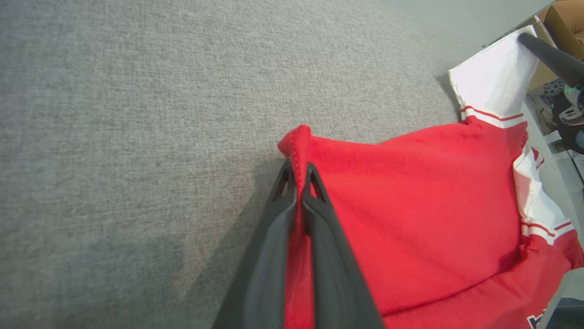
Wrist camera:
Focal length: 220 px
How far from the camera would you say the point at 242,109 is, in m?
0.126 m.
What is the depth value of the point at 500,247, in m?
0.193 m.
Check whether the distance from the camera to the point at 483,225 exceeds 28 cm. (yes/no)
No.
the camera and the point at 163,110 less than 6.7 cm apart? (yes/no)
No.
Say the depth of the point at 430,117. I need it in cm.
21.0 cm.
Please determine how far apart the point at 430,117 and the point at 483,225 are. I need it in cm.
10.8 cm.
